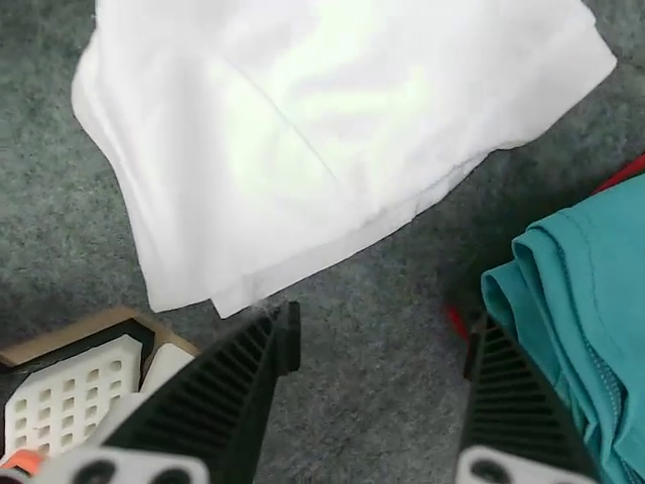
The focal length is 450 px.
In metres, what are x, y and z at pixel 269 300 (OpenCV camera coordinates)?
(-0.031, 0.029, 0.222)

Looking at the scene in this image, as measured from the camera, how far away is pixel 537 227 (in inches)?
7.22

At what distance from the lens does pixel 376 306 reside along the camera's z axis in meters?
0.233

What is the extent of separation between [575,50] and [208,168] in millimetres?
183

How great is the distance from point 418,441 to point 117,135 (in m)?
0.220

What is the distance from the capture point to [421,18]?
8.03 inches

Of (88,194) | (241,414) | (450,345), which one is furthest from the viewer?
(450,345)

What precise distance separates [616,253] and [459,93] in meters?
0.098

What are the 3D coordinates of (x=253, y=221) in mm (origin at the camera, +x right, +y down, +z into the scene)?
(-37, -10, 213)

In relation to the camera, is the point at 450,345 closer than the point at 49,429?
No

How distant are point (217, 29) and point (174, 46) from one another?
1.9cm

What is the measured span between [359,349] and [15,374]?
0.533 ft

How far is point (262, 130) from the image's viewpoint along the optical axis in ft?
0.669

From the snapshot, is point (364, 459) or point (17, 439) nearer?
point (17, 439)

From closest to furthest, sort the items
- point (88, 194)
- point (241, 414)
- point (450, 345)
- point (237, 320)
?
point (241, 414), point (88, 194), point (237, 320), point (450, 345)

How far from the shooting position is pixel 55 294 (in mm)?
206

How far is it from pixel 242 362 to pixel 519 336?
14.2cm

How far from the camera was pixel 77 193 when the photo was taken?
0.648 ft

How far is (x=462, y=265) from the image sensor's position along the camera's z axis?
23.6 centimetres

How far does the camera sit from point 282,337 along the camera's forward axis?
0.399ft

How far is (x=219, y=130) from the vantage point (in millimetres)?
201

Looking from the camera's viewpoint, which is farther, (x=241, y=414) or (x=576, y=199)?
(x=576, y=199)

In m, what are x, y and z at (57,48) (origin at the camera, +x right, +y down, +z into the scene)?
(-0.111, -0.078, 0.184)
